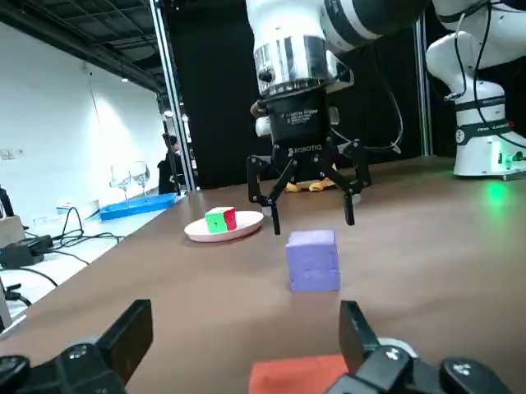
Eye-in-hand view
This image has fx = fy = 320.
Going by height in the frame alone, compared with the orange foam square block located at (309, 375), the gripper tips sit higher.
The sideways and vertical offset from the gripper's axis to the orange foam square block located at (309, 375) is 1.3 in to the right and 2.0 in down.
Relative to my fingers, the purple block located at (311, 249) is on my right.
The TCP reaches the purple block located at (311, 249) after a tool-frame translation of 2.4 in to the right, 1.4 in down and 8.9 in forward.
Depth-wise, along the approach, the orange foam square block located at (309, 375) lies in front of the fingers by 0.7 in.
